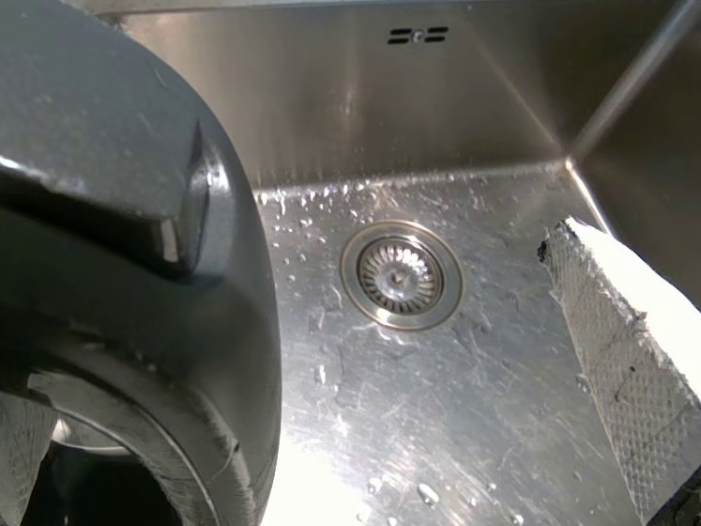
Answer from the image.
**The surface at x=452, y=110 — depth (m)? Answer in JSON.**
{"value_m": 0.59}

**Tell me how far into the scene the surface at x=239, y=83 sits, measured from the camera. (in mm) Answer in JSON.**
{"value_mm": 477}

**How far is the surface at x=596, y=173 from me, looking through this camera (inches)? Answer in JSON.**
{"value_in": 27}

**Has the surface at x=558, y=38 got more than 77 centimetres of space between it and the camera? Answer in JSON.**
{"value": false}

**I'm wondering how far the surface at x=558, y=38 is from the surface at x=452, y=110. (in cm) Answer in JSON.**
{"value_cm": 10}

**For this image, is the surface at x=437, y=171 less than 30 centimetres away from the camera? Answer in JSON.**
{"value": false}

